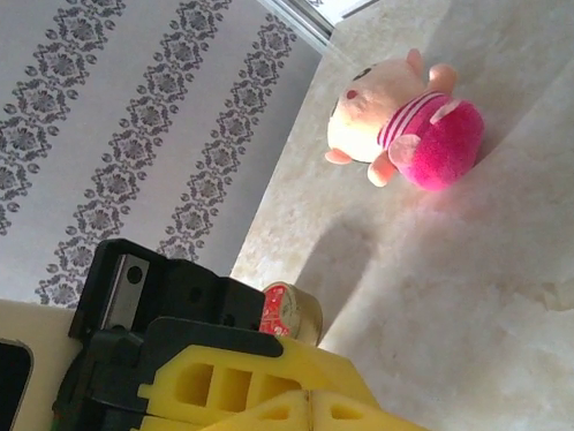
- When you look at this photo, can you tell me which of the two, the spot at column 187, row 429 or the spot at column 248, row 161, is positioned farther away from the camera that took it?
A. the spot at column 248, row 161
B. the spot at column 187, row 429
- A
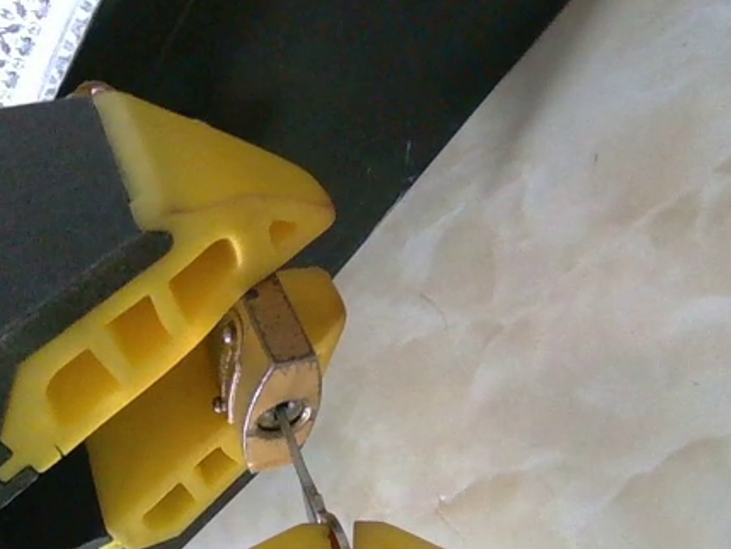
- When you look at this photo, can you tell me which of the two, the spot at column 554, row 46 or the spot at column 696, row 57, is positioned farther away from the camera that took it?
A. the spot at column 554, row 46
B. the spot at column 696, row 57
- A
